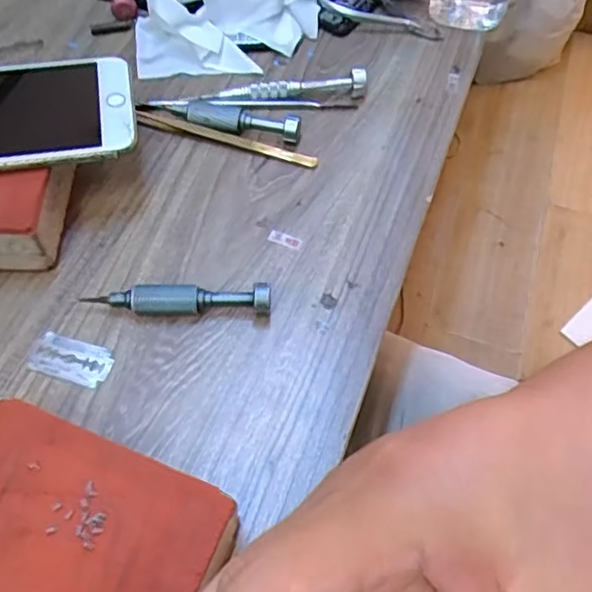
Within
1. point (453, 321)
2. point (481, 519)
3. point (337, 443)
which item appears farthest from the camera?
point (453, 321)

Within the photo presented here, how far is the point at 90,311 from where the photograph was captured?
0.321 m

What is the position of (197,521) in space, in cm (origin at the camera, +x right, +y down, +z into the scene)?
(-3.8, 8.7, 23.1)

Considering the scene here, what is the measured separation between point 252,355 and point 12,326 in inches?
5.01

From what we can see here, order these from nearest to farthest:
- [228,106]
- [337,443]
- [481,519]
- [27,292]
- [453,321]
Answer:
[481,519], [337,443], [27,292], [228,106], [453,321]

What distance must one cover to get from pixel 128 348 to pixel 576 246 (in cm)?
122.1

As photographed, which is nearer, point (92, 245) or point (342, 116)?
point (92, 245)

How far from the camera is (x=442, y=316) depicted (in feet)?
3.889

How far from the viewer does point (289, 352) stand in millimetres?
315

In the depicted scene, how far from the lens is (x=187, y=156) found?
1.255ft

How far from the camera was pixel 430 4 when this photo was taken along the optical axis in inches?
18.41

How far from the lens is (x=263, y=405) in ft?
0.979

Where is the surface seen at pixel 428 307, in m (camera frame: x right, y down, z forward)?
(0.265, 0.024, 1.194)

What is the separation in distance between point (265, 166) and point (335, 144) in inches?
1.95

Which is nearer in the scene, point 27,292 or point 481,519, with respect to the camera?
point 481,519

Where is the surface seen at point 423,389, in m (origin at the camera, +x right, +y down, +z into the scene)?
(0.103, 0.075, 0.479)

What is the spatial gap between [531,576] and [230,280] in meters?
0.226

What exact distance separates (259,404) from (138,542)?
0.303 feet

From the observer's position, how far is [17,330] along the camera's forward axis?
1.026 feet

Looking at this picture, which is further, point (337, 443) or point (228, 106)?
point (228, 106)

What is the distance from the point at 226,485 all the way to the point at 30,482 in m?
0.085

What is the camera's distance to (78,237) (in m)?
0.346

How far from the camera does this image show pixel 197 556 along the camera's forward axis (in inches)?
8.86
